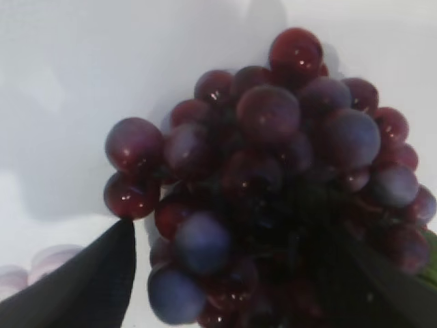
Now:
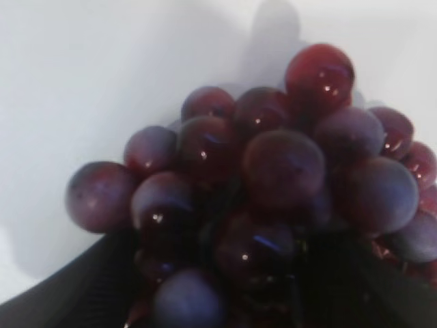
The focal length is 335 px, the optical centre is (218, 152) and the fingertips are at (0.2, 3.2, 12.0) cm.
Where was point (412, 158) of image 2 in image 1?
[384, 120]
